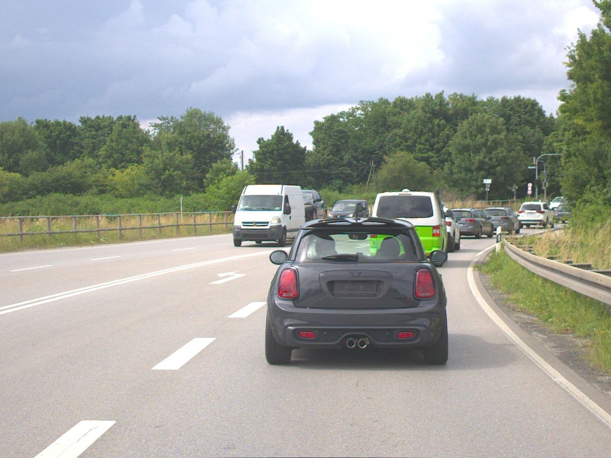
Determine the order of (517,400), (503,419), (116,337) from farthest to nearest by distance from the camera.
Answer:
(116,337) > (517,400) > (503,419)

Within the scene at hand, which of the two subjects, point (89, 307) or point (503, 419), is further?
point (89, 307)

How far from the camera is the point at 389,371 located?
40.1 ft

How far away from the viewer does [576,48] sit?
47.5m

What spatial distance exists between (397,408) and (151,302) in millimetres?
11498

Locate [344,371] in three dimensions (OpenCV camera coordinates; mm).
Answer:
(364, 1312, 12137)

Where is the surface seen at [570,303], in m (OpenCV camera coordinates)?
(3.61, 1.01, 17.83)

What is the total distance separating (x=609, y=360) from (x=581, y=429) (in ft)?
11.5

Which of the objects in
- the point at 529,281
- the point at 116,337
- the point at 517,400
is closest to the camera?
the point at 517,400

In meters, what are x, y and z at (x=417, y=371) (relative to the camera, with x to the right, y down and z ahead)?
(1.04, 1.32, 12.15)

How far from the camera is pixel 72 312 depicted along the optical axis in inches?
748

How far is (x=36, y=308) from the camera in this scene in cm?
1966

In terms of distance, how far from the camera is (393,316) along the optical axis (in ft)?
38.1

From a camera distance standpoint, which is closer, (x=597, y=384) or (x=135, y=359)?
(x=597, y=384)

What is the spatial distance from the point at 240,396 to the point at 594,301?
23.5 ft

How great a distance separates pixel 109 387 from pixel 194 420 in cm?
179

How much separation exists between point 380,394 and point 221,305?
973 cm

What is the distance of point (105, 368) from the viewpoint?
40.2 ft

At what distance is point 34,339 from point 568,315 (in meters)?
6.57

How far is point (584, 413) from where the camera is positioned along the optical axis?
382 inches

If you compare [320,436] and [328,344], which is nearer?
[320,436]

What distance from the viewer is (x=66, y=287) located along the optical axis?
25173mm

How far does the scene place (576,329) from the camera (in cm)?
1581
